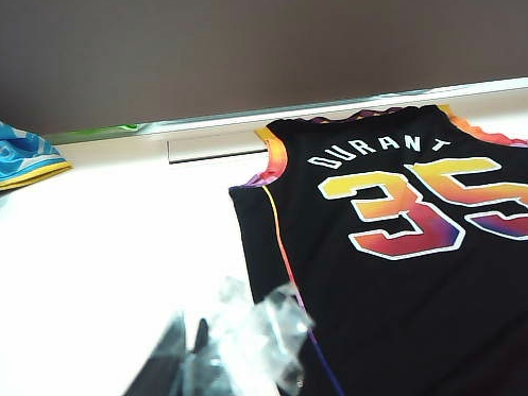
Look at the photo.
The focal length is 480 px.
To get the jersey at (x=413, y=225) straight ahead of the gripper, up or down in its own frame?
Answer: Down.
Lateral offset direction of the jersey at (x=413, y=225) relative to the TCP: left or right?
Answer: Right.
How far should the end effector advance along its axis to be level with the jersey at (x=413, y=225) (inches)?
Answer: 12.1 inches.
